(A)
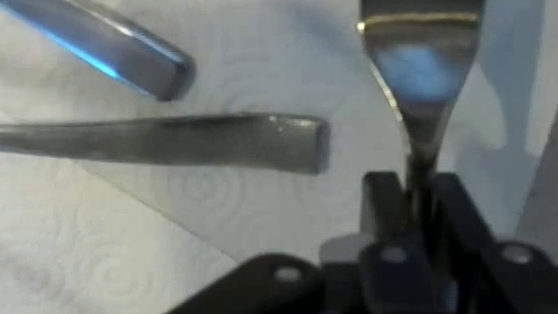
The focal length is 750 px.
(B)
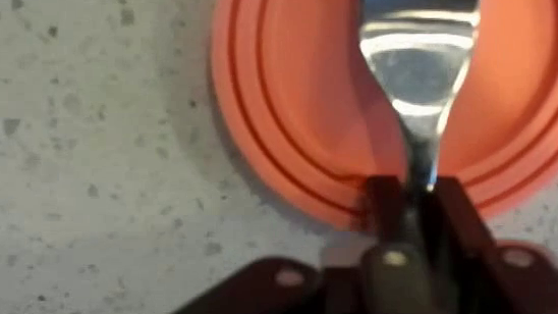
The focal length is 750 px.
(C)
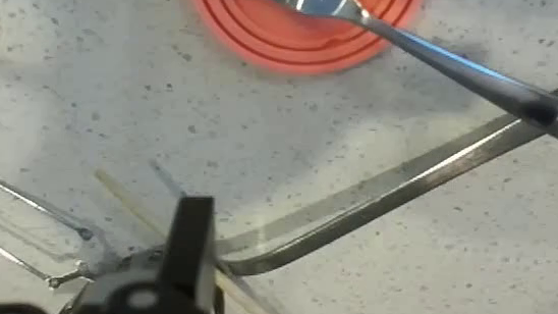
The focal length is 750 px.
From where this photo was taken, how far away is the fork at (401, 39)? about 0.292 m
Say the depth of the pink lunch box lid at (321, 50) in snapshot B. about 0.166 m
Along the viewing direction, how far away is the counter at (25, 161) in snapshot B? about 0.173 m
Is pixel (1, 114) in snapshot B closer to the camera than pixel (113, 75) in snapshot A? yes
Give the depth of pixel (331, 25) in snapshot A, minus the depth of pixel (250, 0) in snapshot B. 0.033 m
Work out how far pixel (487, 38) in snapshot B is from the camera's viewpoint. about 0.171 m
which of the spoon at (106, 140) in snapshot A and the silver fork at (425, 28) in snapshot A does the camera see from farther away the spoon
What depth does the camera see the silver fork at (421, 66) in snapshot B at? about 0.159 m
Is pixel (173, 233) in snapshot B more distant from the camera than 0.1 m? yes
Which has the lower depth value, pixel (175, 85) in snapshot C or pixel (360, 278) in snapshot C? pixel (175, 85) in snapshot C
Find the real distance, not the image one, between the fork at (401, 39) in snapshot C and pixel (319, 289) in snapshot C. about 0.161 m
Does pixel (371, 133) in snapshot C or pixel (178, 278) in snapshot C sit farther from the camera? pixel (371, 133) in snapshot C
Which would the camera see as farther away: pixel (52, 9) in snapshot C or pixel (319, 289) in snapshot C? pixel (319, 289) in snapshot C
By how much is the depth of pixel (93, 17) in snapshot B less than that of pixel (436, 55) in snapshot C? 0.136 m
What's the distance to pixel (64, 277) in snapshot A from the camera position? about 0.233 m
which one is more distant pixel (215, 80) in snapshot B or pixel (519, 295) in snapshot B pixel (215, 80) in snapshot B
